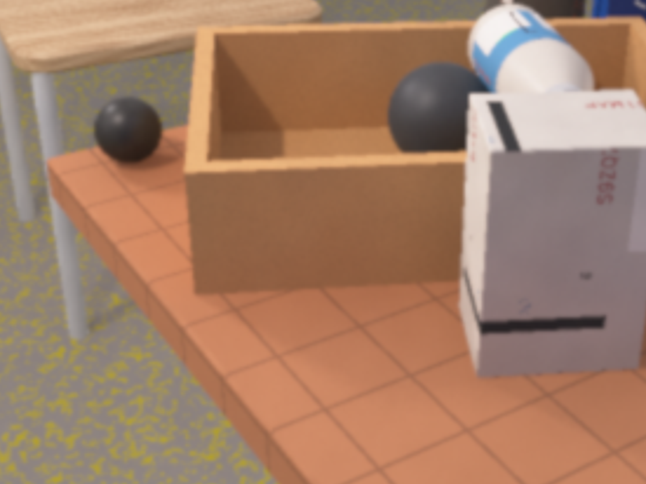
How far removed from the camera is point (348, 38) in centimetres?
77.5

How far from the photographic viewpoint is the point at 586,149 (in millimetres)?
514

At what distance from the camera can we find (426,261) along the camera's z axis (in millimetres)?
645

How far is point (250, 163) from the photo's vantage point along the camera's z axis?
61.5 cm

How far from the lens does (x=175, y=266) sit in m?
0.67

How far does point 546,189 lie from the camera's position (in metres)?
0.52

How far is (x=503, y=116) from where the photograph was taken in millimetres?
542

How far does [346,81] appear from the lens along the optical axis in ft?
2.60

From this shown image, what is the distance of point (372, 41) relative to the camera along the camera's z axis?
2.549 ft

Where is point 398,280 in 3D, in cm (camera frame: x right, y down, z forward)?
(4.2, 2.1, 65.0)
